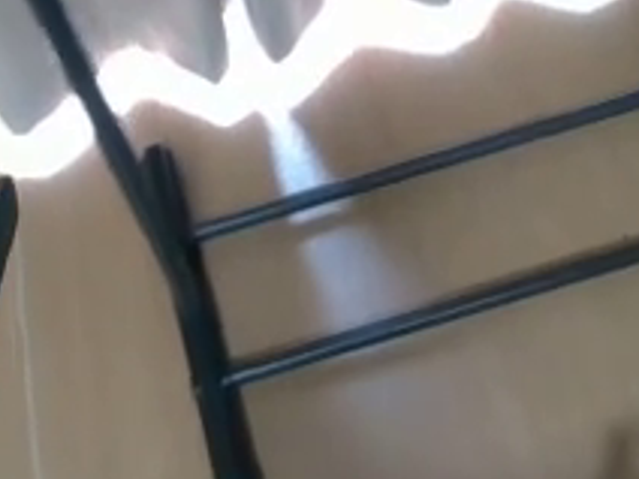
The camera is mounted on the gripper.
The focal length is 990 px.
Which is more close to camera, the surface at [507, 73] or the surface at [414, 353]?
the surface at [414, 353]
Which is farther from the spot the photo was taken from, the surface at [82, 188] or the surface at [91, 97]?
the surface at [82, 188]
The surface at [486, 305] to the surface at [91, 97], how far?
around 463 mm
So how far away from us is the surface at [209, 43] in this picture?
around 1029 mm
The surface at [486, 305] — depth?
around 938 mm
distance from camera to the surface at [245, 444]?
around 890 mm
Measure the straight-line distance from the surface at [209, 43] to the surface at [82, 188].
around 215 mm
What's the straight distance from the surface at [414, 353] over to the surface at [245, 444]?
around 180 mm
